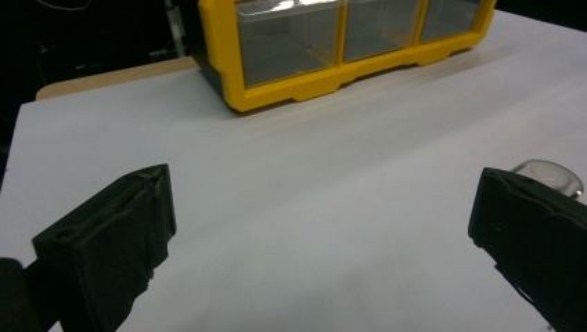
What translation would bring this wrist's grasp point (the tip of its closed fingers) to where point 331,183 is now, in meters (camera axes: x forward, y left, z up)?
(0.129, -0.021, -0.006)

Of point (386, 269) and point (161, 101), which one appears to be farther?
point (161, 101)

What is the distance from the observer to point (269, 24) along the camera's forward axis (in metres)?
0.277

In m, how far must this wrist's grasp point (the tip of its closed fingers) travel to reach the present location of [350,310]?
0.094

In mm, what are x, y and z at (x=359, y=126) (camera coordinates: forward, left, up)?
(301, -66, 40)

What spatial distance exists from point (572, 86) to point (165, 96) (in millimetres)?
488

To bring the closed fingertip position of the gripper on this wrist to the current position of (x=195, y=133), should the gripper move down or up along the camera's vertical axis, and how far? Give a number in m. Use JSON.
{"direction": "up", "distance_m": 0.040}

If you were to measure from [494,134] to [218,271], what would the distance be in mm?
282

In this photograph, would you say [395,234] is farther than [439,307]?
Yes

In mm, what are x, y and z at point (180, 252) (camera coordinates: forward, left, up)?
(196, 74, -56)

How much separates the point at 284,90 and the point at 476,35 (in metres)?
0.313

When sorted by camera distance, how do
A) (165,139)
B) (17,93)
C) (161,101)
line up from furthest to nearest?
(17,93) → (161,101) → (165,139)

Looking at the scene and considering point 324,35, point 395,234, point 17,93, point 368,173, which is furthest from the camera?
point 17,93

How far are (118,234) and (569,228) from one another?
9.5 cm

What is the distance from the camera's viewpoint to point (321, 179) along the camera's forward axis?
0.246 metres

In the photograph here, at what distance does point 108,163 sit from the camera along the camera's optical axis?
26.2cm

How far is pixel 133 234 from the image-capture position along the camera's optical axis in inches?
2.70

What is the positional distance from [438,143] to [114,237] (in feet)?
0.925

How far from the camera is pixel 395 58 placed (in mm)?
378

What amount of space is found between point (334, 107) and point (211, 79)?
0.478 feet

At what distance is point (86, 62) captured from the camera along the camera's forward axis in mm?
1215

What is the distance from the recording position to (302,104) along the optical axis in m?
0.334

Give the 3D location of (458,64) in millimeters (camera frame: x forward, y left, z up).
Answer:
(411, -227, 141)

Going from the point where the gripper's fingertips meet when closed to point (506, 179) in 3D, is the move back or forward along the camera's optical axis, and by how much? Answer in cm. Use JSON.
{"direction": "back", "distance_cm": 3.6}

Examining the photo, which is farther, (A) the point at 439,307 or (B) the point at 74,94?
(B) the point at 74,94

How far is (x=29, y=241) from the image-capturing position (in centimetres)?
20.3

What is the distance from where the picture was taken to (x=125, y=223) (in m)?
0.066
